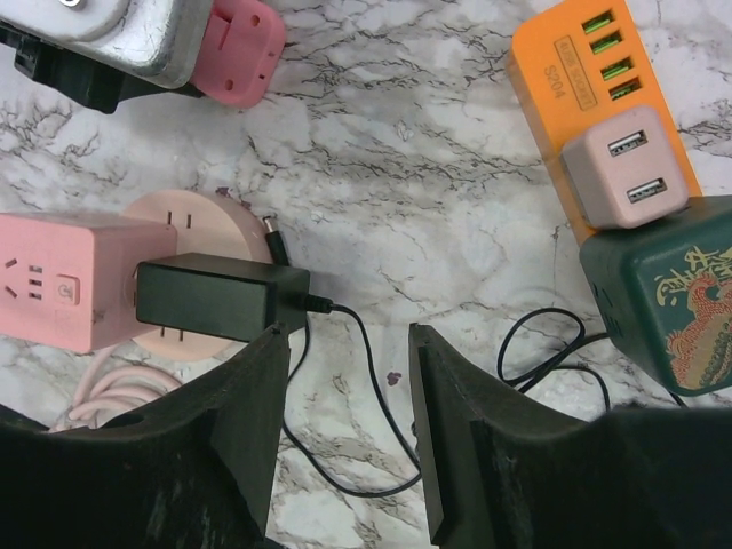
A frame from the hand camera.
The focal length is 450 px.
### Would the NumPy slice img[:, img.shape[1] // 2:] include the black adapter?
no

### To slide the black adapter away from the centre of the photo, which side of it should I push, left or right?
right

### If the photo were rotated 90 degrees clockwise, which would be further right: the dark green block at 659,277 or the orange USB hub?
the orange USB hub

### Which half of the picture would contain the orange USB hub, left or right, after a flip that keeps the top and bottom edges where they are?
left

